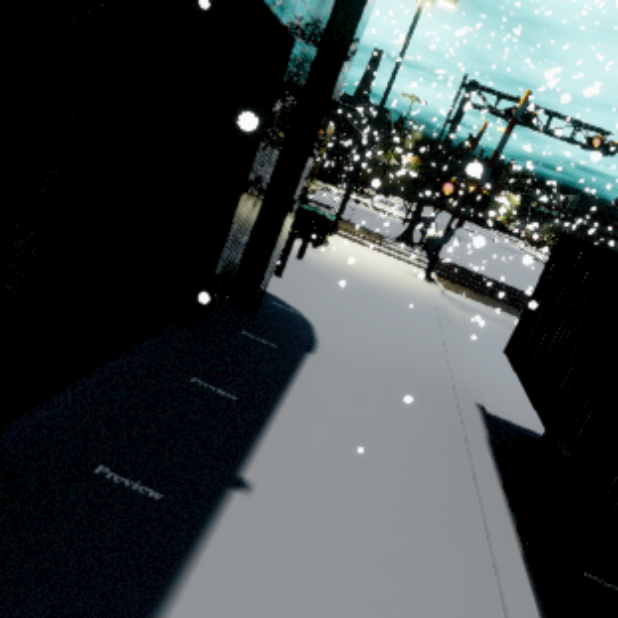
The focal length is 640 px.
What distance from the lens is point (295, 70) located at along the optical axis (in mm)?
9630

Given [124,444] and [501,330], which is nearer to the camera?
[124,444]

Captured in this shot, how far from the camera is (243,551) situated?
5.24 m

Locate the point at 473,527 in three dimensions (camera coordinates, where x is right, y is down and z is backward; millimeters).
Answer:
(1821, 2434, -7188)

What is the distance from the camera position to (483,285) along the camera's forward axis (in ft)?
94.9

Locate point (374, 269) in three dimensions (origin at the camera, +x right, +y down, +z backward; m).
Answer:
(2.25, -1.36, -22.13)

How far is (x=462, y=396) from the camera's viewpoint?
11.6 meters

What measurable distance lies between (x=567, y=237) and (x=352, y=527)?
7.18 m

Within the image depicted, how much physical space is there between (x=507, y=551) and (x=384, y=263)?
18084 millimetres

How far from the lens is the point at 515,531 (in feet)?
26.0

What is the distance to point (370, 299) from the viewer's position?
17022 millimetres

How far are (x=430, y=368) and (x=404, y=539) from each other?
659cm

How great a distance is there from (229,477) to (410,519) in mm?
2017

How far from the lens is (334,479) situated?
274 inches

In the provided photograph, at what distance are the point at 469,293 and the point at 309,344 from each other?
16.8m

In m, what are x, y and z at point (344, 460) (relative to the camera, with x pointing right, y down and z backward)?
(0.41, 1.78, -7.53)

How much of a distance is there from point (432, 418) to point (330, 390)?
1.76m

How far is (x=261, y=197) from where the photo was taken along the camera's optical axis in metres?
11.0

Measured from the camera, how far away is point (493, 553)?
6768 millimetres
